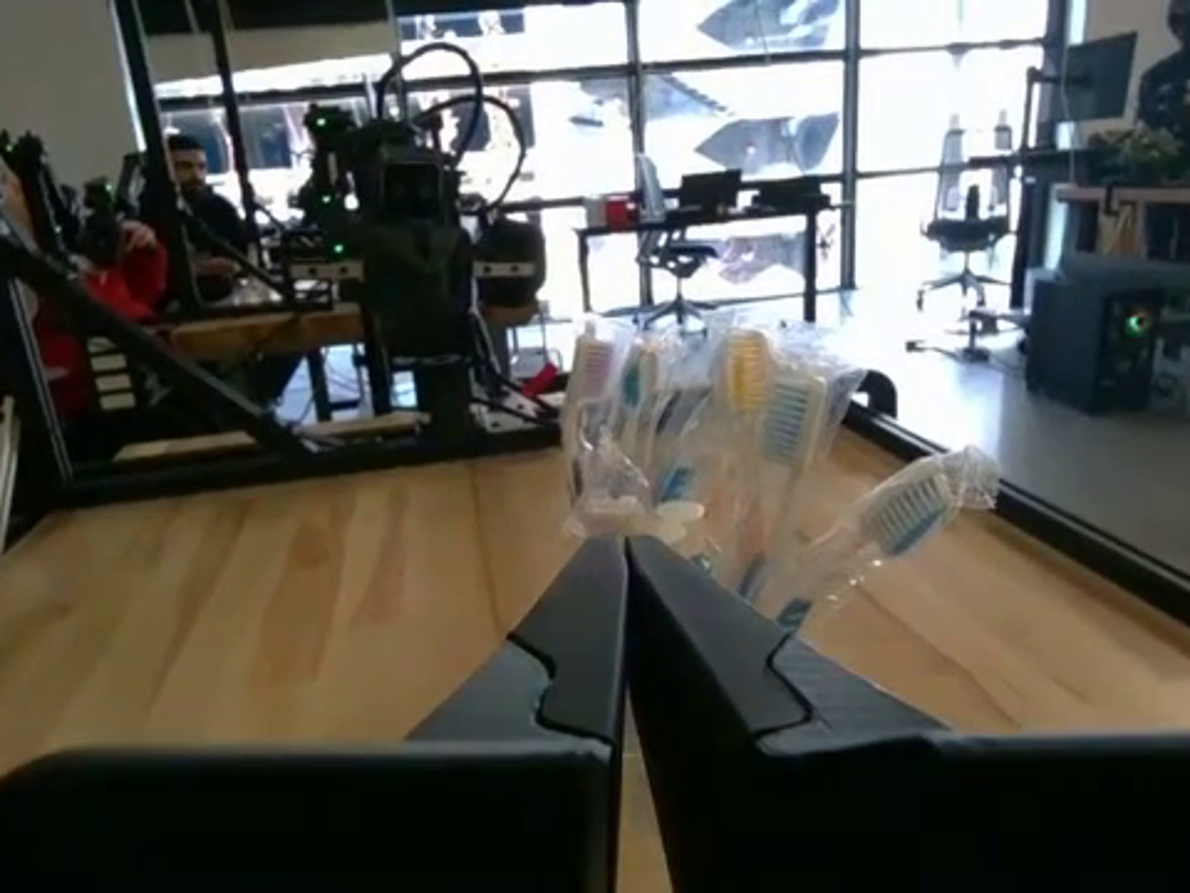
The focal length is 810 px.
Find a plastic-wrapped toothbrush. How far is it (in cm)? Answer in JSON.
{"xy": [945, 484], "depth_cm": 22.3}
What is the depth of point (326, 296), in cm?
176.3
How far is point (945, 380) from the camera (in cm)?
352.4
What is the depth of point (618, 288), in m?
3.985
